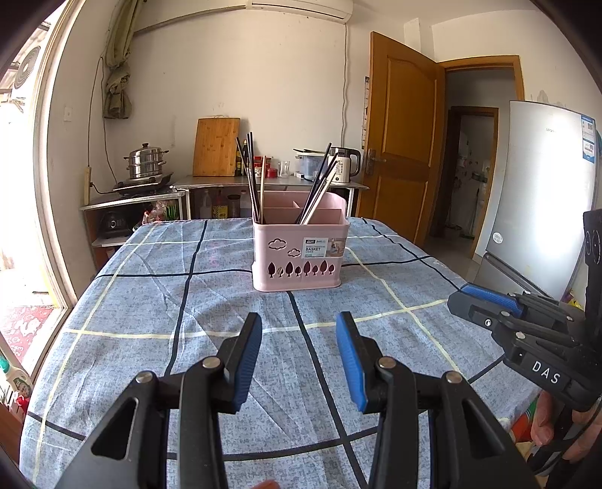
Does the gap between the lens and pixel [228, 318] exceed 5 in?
yes

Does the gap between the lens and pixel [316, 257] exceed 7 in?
yes

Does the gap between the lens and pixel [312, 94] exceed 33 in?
yes

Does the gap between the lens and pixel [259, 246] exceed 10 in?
yes

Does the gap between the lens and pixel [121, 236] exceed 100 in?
no

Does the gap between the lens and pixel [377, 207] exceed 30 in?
yes

